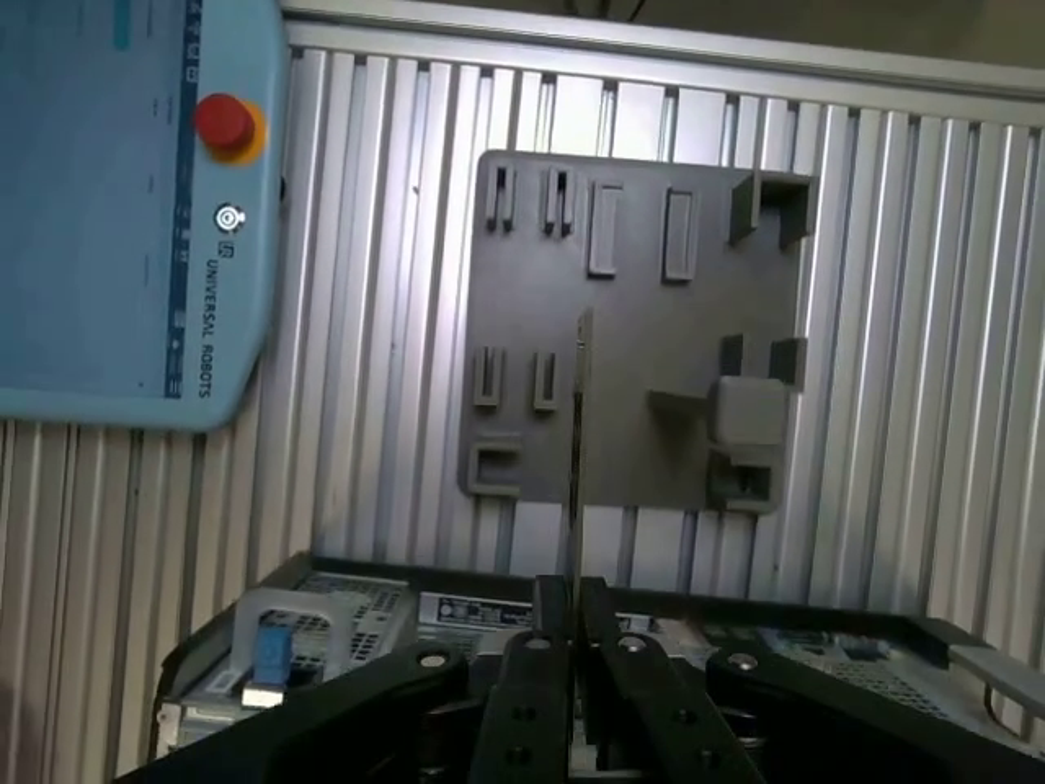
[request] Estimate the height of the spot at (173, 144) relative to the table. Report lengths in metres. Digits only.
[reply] 0.038
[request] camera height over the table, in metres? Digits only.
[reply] 0.410
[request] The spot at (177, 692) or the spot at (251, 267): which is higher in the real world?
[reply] spot at (177, 692)
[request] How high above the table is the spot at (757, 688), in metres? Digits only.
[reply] 0.315
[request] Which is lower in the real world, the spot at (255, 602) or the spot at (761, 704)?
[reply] spot at (255, 602)
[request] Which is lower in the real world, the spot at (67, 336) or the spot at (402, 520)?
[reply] spot at (402, 520)
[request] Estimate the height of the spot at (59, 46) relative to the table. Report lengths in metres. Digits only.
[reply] 0.035
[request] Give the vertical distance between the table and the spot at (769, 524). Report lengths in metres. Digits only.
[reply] 0.000
